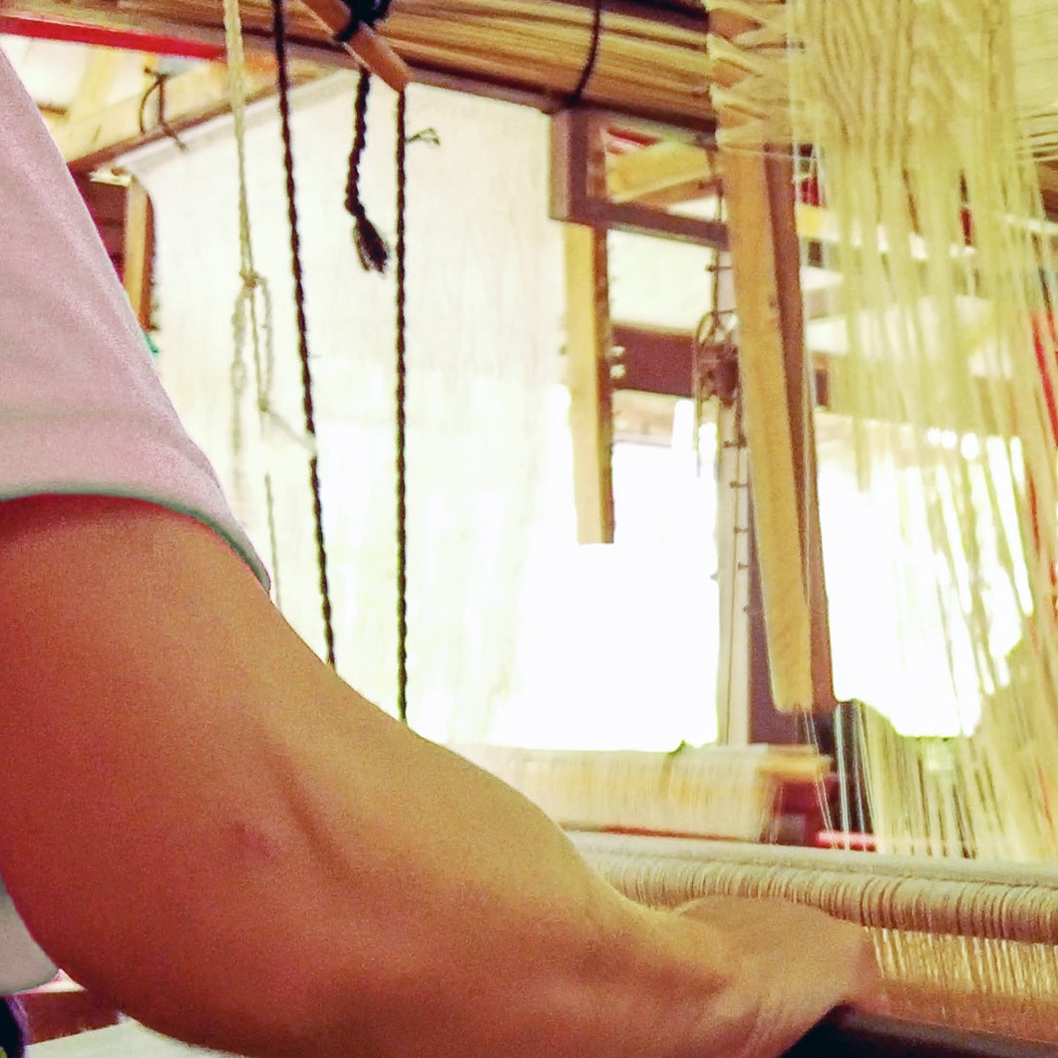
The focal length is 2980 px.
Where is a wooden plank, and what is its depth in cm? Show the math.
Position in the image: (777, 429)
Edges: (752, 151), (805, 711)
Size in the image = sqrt((805 - 752)**2 + (711 - 151)**2) = 563 px
Actual size ~ 53.1 cm
Distance from the camera = focal length * actual size / size in the image = 2980 * 53.1 / 563 = 281.1 cm
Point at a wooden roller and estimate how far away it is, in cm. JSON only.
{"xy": [341, 27], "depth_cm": 246.7}
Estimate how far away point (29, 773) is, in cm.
145.4
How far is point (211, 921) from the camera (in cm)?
147.9
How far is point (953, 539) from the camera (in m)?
2.25
